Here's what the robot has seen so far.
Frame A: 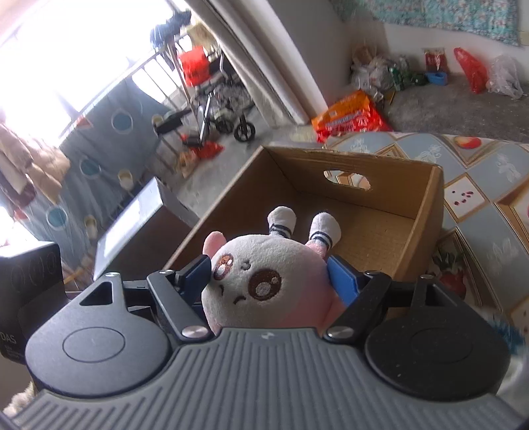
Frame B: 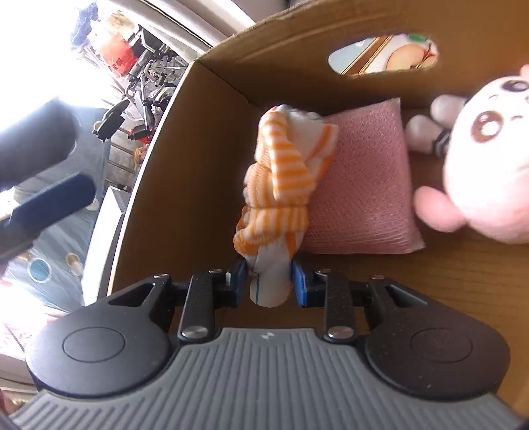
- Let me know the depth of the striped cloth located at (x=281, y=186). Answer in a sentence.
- Along the camera's viewing axis, the striped cloth located at (x=281, y=186) is 0.11 metres out.
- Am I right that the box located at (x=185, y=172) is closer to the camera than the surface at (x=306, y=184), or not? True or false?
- false
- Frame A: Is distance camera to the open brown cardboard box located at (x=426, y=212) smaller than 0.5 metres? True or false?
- true
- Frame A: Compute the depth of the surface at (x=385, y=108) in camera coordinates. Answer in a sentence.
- The surface at (x=385, y=108) appears at a camera distance of 1.28 metres.
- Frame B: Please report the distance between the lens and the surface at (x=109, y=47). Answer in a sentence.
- Measured from the camera, the surface at (x=109, y=47) is 1.18 metres away.
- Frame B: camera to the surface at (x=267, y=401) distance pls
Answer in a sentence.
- The estimated depth of the surface at (x=267, y=401) from the camera is 0.04 metres.
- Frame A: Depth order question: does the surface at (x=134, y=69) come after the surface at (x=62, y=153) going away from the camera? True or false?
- true
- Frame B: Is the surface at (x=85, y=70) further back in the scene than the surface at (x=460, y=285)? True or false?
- true
